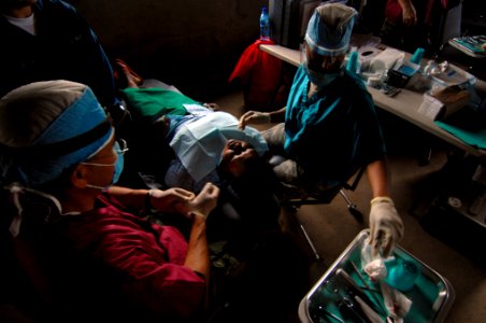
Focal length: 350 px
**Would a 70 millimeters slot accommodate the white face mask near (116,164) widthwise?
A) Yes
B) No**
B

**Looking at the white surgical glove near (384,226), how wide is it?
A) 91 millimeters
B) 197 millimeters**
A

**Width across the red cloth near (258,75), please.
A) 705 millimeters
B) 420 millimeters
C) 1984 millimeters
D) 1183 millimeters**
B

**Which one is deeper in the image, the red cloth near (258,75) or the white surgical glove near (384,226)?
A) the white surgical glove
B) the red cloth**
B

